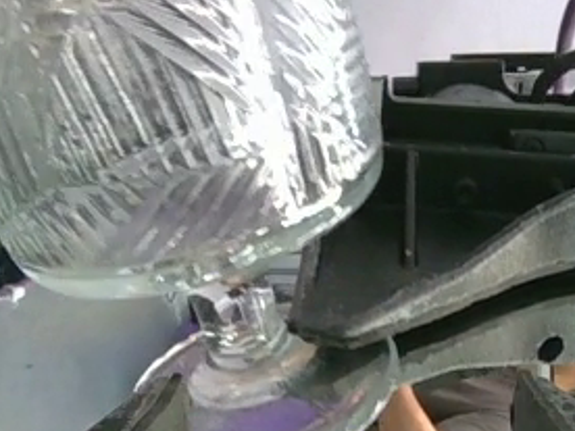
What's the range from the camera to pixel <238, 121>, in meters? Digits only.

0.126

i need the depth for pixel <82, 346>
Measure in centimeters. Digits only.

71.3

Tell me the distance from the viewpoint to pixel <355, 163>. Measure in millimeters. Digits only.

142

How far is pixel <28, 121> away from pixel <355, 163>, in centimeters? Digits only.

4.8

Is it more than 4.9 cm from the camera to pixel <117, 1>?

Yes

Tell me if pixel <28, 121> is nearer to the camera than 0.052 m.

No

